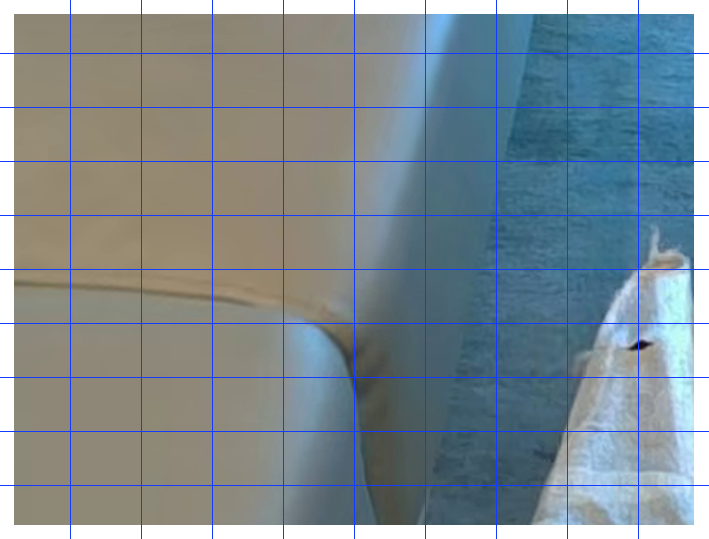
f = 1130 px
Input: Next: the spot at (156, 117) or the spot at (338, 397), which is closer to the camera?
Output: spot at (338, 397)
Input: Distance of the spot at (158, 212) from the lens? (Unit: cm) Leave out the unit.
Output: 55.2
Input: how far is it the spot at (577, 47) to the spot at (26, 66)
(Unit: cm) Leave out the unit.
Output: 96.6
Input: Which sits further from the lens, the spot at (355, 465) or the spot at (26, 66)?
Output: spot at (26, 66)
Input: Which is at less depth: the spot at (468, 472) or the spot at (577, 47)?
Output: spot at (468, 472)
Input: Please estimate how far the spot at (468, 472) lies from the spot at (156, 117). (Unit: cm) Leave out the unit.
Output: 46.0
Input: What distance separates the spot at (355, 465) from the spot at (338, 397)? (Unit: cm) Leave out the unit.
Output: 4.1
